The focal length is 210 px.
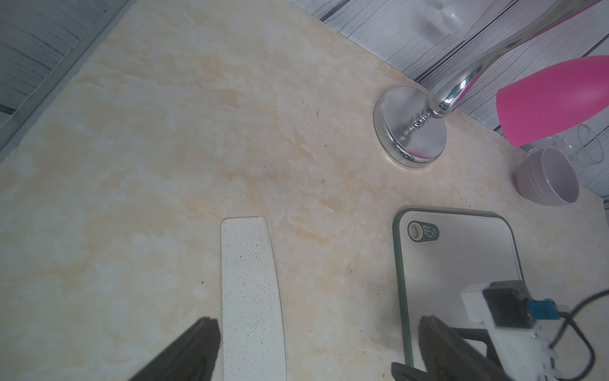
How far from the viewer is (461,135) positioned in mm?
465

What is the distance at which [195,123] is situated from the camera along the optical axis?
278 millimetres

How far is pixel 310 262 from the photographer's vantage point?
0.918ft

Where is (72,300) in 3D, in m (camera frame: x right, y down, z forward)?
(-0.220, 0.093, 0.199)

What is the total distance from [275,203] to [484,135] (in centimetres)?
51.7

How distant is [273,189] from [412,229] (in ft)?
0.76

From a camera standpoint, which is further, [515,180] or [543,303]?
[515,180]

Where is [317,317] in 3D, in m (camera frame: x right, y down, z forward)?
(0.013, 0.144, 0.264)

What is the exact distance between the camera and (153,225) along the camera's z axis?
0.23 meters

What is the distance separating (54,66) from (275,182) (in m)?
0.28

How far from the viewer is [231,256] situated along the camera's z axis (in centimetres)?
25.2

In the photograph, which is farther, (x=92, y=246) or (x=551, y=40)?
(x=551, y=40)

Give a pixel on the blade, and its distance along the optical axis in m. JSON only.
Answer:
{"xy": [250, 297], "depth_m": 0.247}

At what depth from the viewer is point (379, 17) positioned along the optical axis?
1.305 ft

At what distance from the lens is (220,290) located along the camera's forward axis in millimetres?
240

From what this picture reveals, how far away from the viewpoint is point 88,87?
0.25 m

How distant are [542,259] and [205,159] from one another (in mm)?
677

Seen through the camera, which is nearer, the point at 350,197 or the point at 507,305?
the point at 507,305
